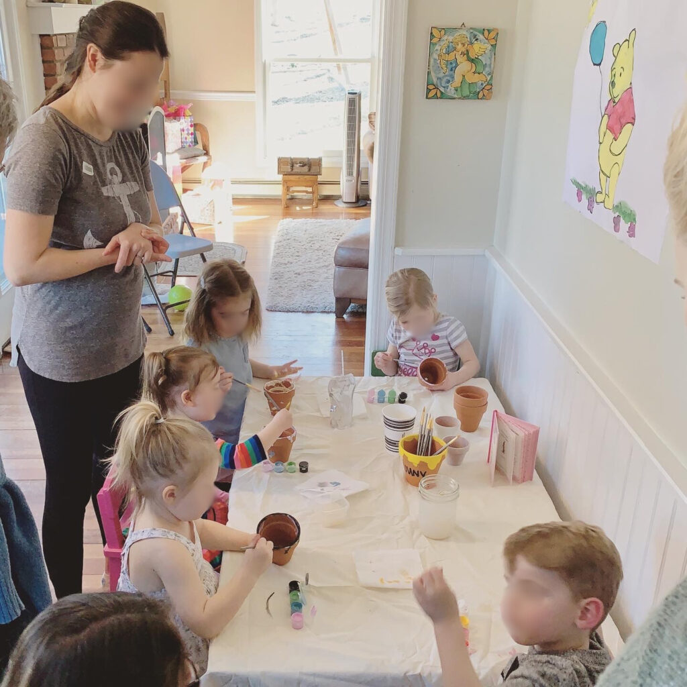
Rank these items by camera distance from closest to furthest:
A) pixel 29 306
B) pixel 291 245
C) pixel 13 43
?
pixel 29 306 → pixel 13 43 → pixel 291 245

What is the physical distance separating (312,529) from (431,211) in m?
1.49

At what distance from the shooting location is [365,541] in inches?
58.3

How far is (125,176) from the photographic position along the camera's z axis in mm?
1645

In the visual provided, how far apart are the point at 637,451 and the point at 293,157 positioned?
236 inches

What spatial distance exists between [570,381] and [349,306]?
2.87 m

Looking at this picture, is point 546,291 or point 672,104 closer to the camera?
point 672,104

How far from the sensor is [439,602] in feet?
3.67

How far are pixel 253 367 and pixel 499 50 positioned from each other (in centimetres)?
141

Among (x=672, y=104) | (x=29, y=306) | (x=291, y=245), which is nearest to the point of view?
(x=672, y=104)

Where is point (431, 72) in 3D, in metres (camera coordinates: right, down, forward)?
(0.31, -0.96, 2.43)

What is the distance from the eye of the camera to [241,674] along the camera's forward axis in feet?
3.80

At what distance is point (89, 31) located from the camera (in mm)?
1483

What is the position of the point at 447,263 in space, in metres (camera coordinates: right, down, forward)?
(0.40, -0.31, 2.68)

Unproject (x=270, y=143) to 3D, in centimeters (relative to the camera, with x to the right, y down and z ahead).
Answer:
(-77, -211, 727)

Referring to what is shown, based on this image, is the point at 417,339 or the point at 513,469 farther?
the point at 417,339

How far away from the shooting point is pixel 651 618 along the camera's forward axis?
48 centimetres

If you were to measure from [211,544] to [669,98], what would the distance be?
4.17 ft

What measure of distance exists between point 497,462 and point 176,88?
6.35 metres

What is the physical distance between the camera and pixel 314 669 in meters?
1.16

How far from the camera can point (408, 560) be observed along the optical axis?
4.66 ft

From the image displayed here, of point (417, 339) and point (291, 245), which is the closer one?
point (417, 339)

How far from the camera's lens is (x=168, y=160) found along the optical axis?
5.95 m
